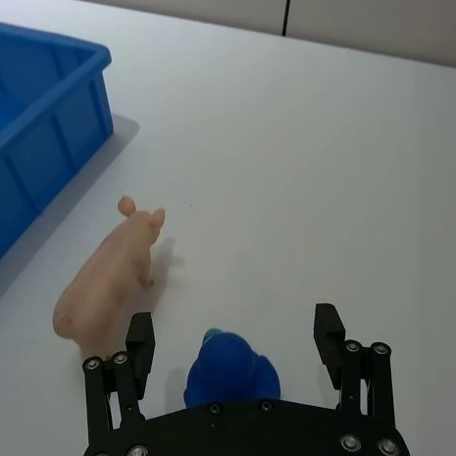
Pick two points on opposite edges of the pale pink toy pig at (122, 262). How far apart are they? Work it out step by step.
Physical size ~ 8.5 cm
Endpoints: (74, 341), (156, 209)
Size in the image = sqrt((156 - 74)**2 + (341 - 209)**2) = 155 px
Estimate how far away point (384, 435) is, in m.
0.10
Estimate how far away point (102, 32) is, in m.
0.45
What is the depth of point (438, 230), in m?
0.28
